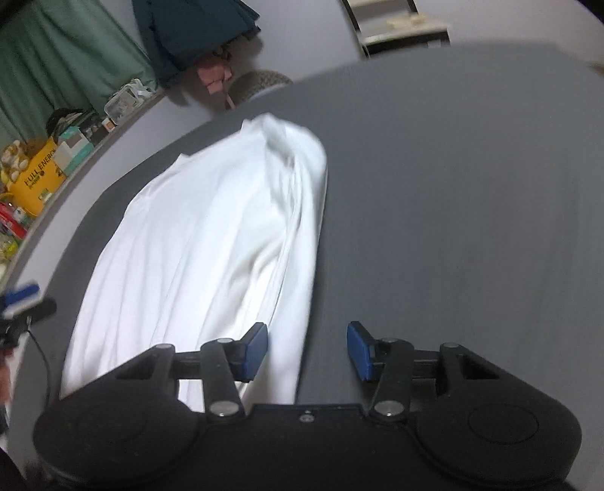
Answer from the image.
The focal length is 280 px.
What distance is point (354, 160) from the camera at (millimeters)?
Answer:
242 mm.
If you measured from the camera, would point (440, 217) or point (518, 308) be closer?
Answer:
Point (518, 308).
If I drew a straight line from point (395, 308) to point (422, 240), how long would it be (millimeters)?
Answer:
49 mm.
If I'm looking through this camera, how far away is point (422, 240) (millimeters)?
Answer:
167 mm.
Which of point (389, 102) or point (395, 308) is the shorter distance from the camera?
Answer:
Point (395, 308).
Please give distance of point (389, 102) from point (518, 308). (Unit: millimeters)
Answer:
279 mm.
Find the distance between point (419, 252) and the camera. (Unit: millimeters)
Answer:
163 mm.
